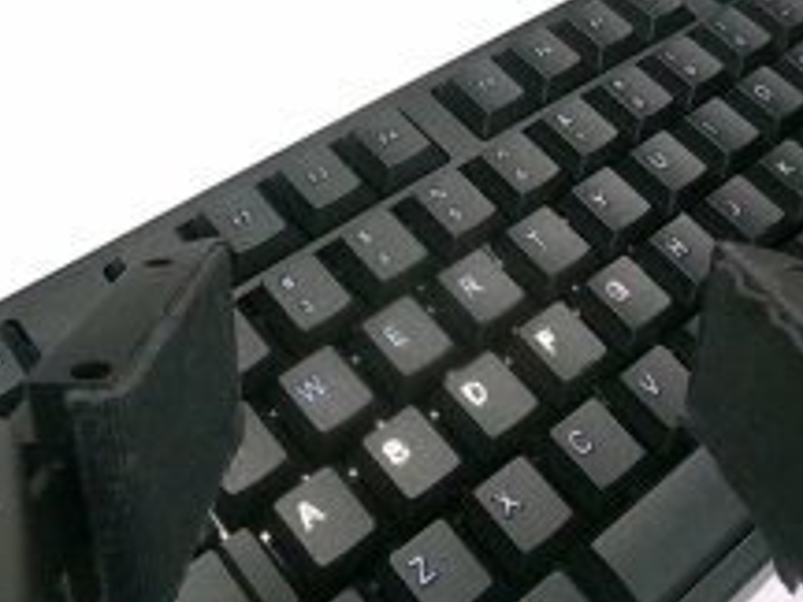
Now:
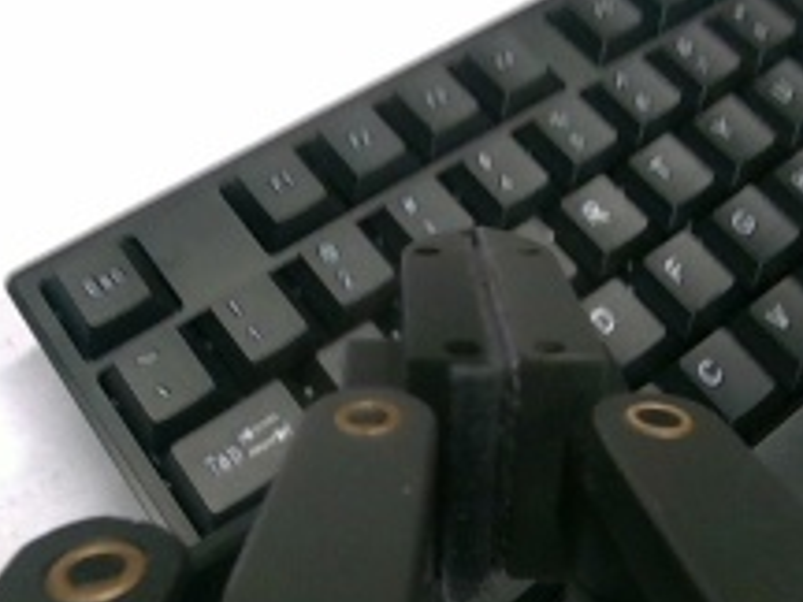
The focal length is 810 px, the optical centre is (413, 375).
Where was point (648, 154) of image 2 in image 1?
[525, 225]
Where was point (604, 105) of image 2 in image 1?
[483, 179]
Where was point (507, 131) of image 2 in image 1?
[387, 207]
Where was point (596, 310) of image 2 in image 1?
[469, 382]
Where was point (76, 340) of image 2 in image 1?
out of view
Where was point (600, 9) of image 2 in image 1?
[484, 82]
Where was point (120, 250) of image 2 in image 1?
out of view
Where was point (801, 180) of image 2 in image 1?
[674, 246]
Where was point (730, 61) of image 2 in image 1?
[607, 132]
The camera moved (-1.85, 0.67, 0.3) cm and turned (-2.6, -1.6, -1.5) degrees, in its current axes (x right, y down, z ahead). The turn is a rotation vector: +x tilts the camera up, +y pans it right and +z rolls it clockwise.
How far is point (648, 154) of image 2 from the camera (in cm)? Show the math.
In image 1: (525, 225)
Lens distortion: small
With the camera's turn undone = (525, 225) rotated by (2.6, 1.6, 1.5) degrees = (554, 189)
Parallax in x = 554 - 648 = -94 px
Pixels from centre = 554 - 413 = 141 px
Depth = (focal length · move right - pixels from centre · move ahead) / parallax = (810 · (-1.85) - 141 · 0.3) / (-94) = (-1498.5 - 42.3) / (-94) = -1540.8 / (-94) = 16.4 cm
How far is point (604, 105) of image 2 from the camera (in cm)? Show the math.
In image 1: (483, 179)
Lens distortion: small
With the camera's turn undone = (483, 179) rotated by (2.6, 1.6, 1.5) degrees = (513, 141)
Parallax in x = 513 - 604 = -91 px
Pixels from centre = 513 - 413 = 100 px
Depth = (focal length · move right - pixels from centre · move ahead) / parallax = (810 · (-1.85) - 100 · 0.3) / (-91) = (-1498.5 - 30) / (-91) = -1528.5 / (-91) = 16.8 cm
